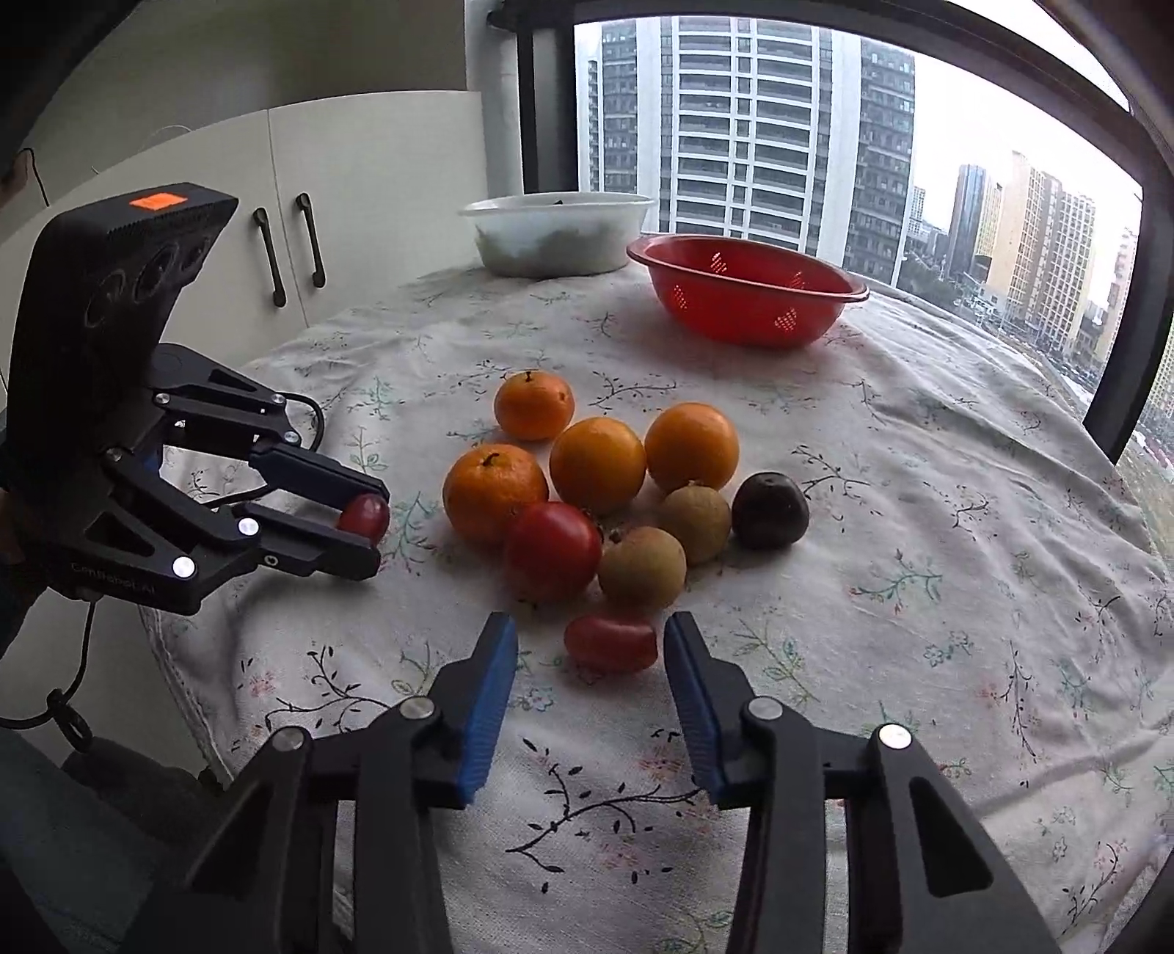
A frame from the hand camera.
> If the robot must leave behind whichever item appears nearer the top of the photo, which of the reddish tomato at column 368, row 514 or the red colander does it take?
the reddish tomato
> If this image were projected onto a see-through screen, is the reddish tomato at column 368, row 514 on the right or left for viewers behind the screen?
right
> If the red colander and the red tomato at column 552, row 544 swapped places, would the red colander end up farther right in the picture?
no
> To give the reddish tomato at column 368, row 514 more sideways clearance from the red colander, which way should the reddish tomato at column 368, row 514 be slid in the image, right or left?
left
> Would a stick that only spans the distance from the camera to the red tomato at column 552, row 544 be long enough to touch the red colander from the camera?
no
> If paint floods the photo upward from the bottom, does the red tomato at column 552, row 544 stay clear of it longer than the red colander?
no
